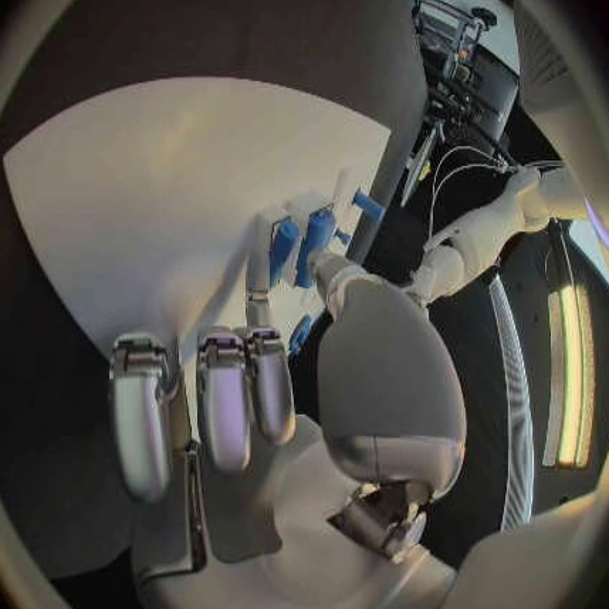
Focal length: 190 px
Tell me the distance between the camera and point x=278, y=217. Answer in a sentence.
Answer:
Measured from the camera, point x=278, y=217 is 4.8 inches away.
Tell me the distance between the camera and point x=185, y=176. Answer in a sentence.
Answer:
Measured from the camera, point x=185, y=176 is 2.6 inches away.
Tell me the distance between the camera and point x=288, y=206. Answer in a sentence.
Answer:
Measured from the camera, point x=288, y=206 is 5.3 inches away.
Tell me the distance between the camera and point x=136, y=239. Answer in a sentence.
Answer:
Measured from the camera, point x=136, y=239 is 2.4 inches away.
Tell me the distance between the camera and point x=144, y=226. Answer in a sentence.
Answer:
Measured from the camera, point x=144, y=226 is 2.4 inches away.
Tell me the distance between the camera and point x=439, y=247. Answer in a sentence.
Answer:
Measured from the camera, point x=439, y=247 is 14.1 inches away.
Point x=320, y=144 — depth? Answer in a sentence.
Answer:
Along the camera's viewing axis, point x=320, y=144 is 5.1 inches out.
